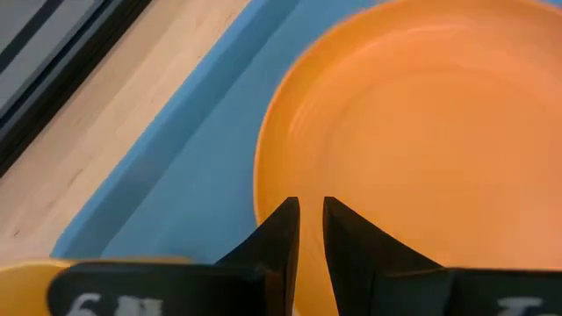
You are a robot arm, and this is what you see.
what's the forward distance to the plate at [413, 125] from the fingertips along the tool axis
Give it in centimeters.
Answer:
10.5 centimetres
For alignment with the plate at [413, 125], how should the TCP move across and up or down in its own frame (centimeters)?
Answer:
8.3 centimetres right, 0.9 centimetres up
